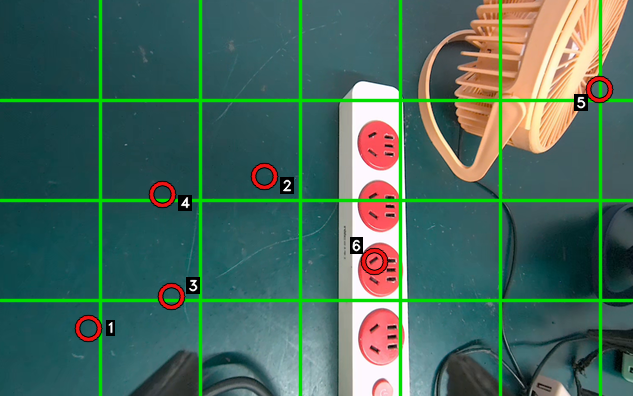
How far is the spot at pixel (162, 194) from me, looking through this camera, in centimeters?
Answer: 20.0
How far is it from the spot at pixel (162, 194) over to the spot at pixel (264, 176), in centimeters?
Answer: 7.1
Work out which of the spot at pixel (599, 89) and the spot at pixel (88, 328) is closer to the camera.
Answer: spot at pixel (88, 328)
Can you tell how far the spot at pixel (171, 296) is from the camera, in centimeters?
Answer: 19.2
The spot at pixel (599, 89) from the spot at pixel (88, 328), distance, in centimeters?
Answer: 55.7
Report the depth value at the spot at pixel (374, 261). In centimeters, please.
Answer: 20.2
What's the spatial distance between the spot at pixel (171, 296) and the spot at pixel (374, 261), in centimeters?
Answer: 14.1
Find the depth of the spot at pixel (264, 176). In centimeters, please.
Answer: 22.0
